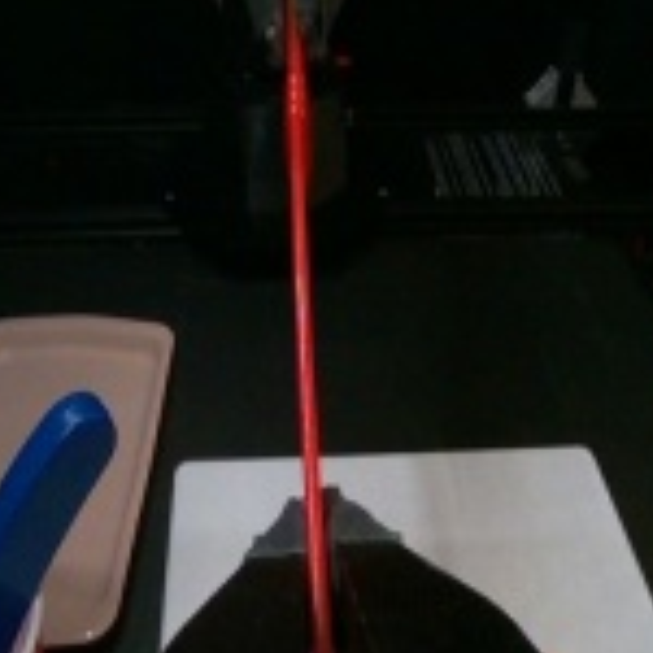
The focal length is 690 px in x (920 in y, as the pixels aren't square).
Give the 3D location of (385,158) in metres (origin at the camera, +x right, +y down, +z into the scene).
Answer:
(0.057, -0.121, 0.683)

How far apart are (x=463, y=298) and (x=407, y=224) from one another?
0.09 meters

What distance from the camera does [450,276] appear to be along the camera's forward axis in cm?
57.1

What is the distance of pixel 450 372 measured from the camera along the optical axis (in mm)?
493

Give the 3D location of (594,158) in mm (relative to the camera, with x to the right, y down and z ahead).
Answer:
(265, -123, 704)

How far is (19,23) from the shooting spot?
2.261ft

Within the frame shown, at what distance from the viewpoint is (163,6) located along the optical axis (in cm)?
69.0

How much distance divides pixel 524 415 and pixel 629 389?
8.3 centimetres

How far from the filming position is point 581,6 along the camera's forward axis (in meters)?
0.69

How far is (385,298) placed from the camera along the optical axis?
1.801 ft

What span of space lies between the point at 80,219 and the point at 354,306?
0.25 meters

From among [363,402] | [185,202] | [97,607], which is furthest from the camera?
[185,202]

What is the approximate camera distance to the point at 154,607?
0.36 m

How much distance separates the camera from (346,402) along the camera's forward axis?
0.47 metres

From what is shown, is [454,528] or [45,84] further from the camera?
[45,84]

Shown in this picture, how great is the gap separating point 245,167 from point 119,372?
17.2 cm

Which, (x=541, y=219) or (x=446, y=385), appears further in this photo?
(x=541, y=219)

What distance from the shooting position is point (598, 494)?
0.42 meters

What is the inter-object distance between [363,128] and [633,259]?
0.28 m

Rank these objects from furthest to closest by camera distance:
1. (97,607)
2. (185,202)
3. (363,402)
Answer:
(185,202)
(363,402)
(97,607)

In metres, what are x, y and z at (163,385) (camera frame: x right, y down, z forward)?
(-0.111, 0.030, 0.460)

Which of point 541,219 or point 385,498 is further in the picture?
point 541,219

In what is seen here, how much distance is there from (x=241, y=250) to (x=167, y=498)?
0.20 metres
